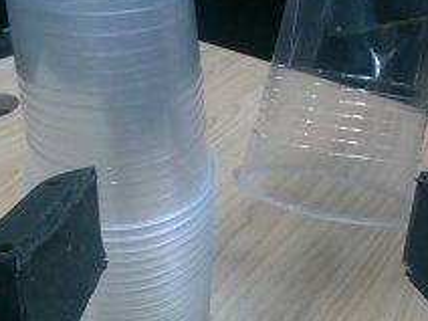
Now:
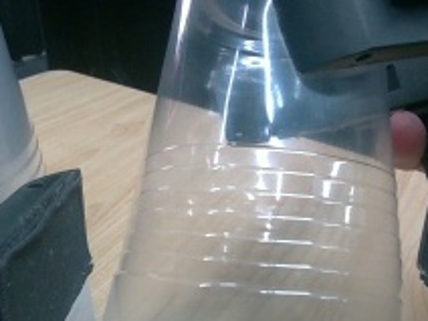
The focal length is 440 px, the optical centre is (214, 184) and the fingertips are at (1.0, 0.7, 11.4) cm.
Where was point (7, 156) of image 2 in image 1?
[184, 86]
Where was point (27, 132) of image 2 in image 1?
[198, 71]
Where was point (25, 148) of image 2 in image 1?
[195, 82]
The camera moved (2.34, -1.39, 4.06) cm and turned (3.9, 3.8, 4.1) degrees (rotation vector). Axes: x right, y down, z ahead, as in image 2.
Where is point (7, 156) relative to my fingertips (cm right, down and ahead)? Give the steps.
Match in image 1: (184, 86)
Lens distortion: small
With the camera's turn undone = (184, 86) rotated by (-3.9, -3.8, -4.1) degrees = (149, 120)
Disparity in x = 149 - 7 = 142 px
Pixels from centre = 149 - 214 = -65 px
Depth = (focal length × move right - pixels from centre × move ahead) / disparity = (440 × 2.34 - (-65) × 4.06) / 142 = (1029.6 - (-263.9)) / 142 = 1293.5 / 142 = 9.1 cm
Right of the camera = (x - centre x) × depth / focal length = (7 - 214) × 9.1 / 440 = -4.3 cm
Down from the camera = (y - centre y) × depth / focal length = (156 - 184) × 9.1 / 440 = -0.6 cm
From the fingertips = (right, down, depth) - fingertips = (-4.3, -0.6, 9.1) - (1.0, 0.7, 11.4) = (-5.3, -1.3, -2.3) cm
Would closing now pinch that exact spot? no
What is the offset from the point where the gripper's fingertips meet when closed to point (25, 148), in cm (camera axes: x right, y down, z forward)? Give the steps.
Match in image 1: (195, 82)
Lens distortion: small
With the camera's turn undone = (195, 82) rotated by (-3.9, -3.8, -4.1) degrees = (160, 115)
Disparity in x = 160 - 25 = 135 px
Pixels from centre = 160 - 214 = -54 px
Depth = (focal length × move right - pixels from centre × move ahead) / disparity = (440 × 2.34 - (-54) × 4.06) / 135 = (1029.6 - (-219.24)) / 135 = 1248.84 / 135 = 9.3 cm
Right of the camera = (x - centre x) × depth / focal length = (25 - 214) × 9.3 / 440 = -4.0 cm
Down from the camera = (y - centre y) × depth / focal length = (148 - 184) × 9.3 / 440 = -0.8 cm
From the fingertips = (right, down, depth) - fingertips = (-4.0, -0.8, 9.3) - (1.0, 0.7, 11.4) = (-5.0, -1.5, -2.1) cm
Would closing now pinch that exact spot? no
